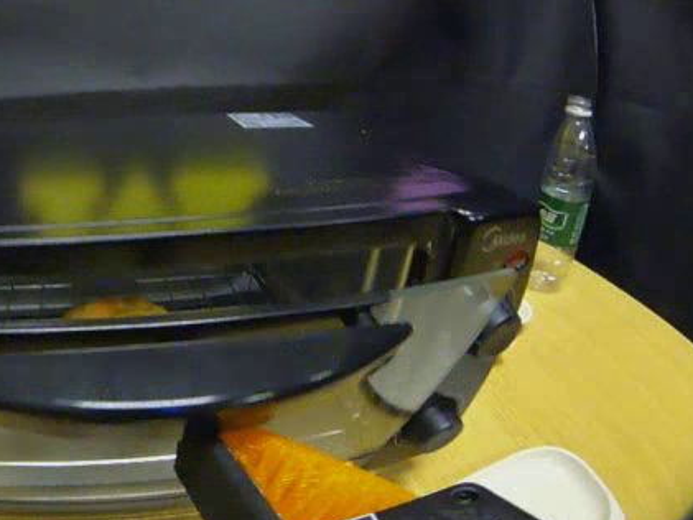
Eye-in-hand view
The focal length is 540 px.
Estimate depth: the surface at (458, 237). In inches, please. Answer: 7.9 inches
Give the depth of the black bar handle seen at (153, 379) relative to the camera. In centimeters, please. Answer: 11.2 centimeters
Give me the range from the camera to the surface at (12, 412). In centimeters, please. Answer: 9.4 centimeters
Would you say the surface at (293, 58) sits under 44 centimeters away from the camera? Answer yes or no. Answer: no
